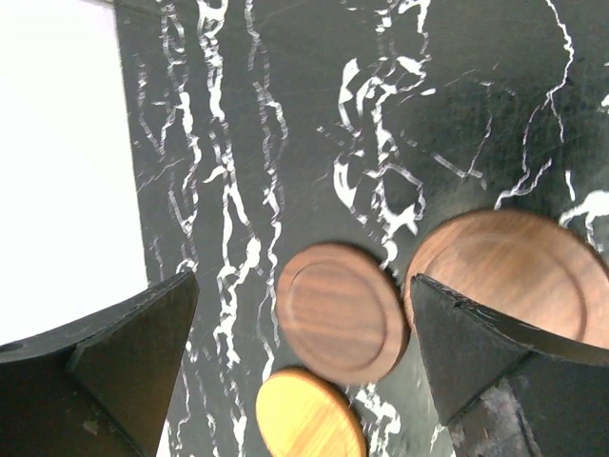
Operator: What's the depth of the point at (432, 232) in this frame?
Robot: Approx. 18.8 cm
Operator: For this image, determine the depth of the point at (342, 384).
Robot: Approx. 24.0 cm
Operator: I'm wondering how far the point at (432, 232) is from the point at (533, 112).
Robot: Approx. 6.8 cm
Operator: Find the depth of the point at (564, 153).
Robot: Approx. 15.1 cm
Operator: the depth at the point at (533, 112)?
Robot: Approx. 15.4 cm
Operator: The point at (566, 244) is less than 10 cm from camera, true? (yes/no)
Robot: No
